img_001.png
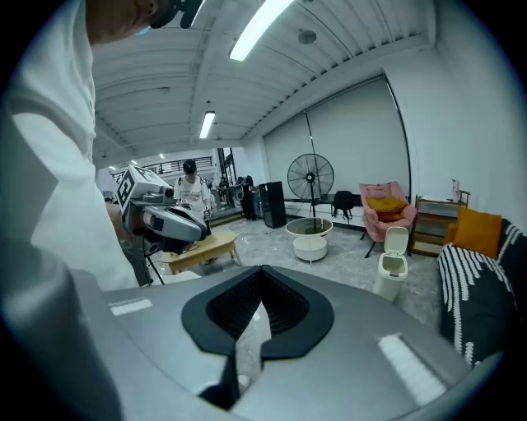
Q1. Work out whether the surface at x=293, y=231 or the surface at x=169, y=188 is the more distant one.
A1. The surface at x=293, y=231, by depth.

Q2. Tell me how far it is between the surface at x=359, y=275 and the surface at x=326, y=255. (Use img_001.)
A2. Somewhere around 0.53 metres.

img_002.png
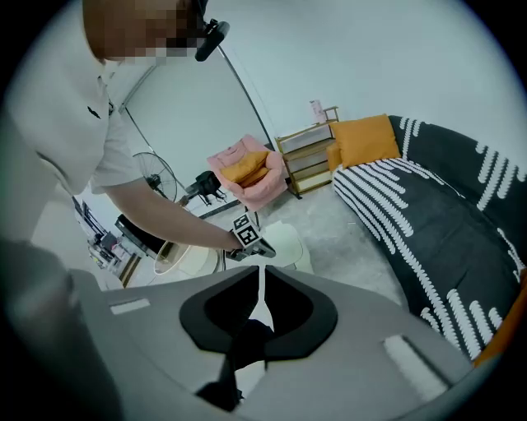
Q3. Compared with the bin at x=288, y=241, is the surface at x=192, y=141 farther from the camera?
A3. yes

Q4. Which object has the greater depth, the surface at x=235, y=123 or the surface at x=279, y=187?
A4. The surface at x=235, y=123 is more distant.

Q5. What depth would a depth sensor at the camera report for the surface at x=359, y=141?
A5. Close to 0.71 metres.

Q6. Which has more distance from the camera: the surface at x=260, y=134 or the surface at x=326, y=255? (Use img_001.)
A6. The surface at x=260, y=134 sits farther back.

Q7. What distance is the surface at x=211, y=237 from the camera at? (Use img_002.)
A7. Close to 0.34 metres.

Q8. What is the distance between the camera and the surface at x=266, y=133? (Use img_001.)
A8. About 3.51 metres from the camera.

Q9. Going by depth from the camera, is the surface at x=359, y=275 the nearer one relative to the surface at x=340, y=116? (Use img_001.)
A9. yes

